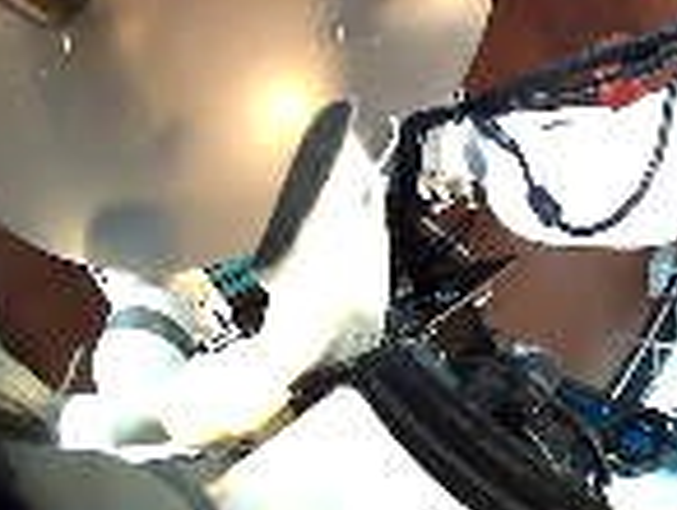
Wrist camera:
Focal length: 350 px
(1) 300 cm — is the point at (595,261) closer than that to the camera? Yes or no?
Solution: yes
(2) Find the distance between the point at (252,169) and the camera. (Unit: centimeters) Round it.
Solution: Roughly 40 cm.
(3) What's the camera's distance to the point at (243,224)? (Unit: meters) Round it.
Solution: Looks like 0.42 m.
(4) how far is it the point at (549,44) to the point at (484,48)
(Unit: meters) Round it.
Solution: approx 0.46 m
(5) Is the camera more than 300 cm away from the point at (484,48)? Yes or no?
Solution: no
